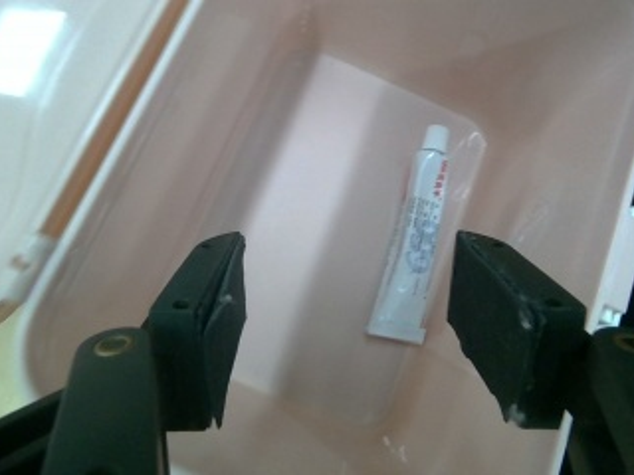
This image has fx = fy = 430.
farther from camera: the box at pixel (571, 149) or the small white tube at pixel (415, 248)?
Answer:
the small white tube
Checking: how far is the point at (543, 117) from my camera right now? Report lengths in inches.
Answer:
8.8 inches
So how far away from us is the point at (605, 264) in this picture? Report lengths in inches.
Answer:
5.6 inches
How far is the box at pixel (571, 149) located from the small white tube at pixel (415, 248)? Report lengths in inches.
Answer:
3.7 inches
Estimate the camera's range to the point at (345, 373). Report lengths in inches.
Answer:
9.7 inches
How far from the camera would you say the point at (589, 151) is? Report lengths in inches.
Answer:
6.9 inches
